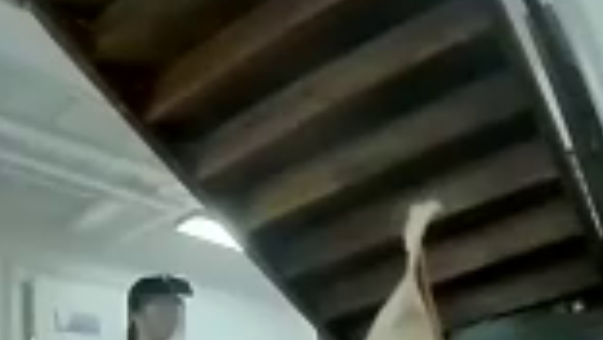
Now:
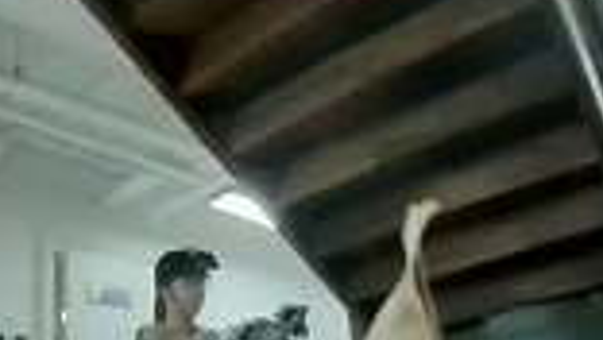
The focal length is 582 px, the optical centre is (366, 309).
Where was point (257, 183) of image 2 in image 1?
[223, 207]
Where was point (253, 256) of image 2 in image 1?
[218, 281]
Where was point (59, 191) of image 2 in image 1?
[24, 220]
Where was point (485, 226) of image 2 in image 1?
[449, 243]
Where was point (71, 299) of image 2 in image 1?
[39, 327]
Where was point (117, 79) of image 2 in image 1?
[82, 107]
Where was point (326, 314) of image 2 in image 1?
[296, 335]
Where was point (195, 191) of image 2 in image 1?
[160, 216]
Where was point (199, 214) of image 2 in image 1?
[164, 239]
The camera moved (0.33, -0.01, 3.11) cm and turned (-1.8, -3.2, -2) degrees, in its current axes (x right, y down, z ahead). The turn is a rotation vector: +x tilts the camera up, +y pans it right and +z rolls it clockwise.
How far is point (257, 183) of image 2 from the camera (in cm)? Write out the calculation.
Match in image 1: (223, 207)
Lens distortion: small
With the camera's turn undone = (223, 207) rotated by (1.8, 3.2, 2) degrees = (260, 185)
Shift in x = 260 - 257 = 3 px, too small to triangulate
Estimated depth ≈ 213.6 cm
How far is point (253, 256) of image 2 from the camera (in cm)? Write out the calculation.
Match in image 1: (218, 281)
Lens distortion: small
With the camera's turn undone = (218, 281) rotated by (1.8, 3.2, 2) degrees = (253, 259)
Shift in y = 259 - 256 = 3 px, too small to triangulate
Estimated depth ≈ 373.3 cm
